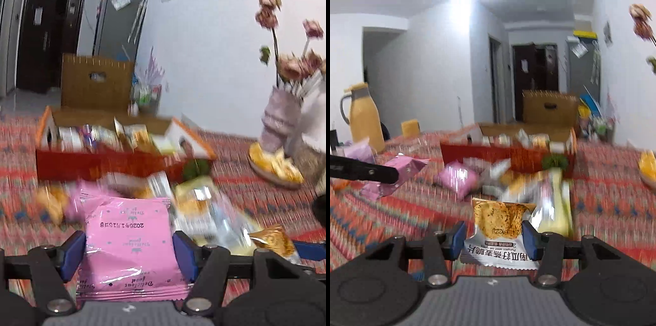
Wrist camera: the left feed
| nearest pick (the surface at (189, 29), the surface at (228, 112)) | the surface at (228, 112) |
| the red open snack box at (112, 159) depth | 38.6 centimetres |
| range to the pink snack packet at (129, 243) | 14.0 centimetres |
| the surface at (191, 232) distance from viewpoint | 32.5 centimetres |
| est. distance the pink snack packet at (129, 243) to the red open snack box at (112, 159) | 25.9 centimetres |
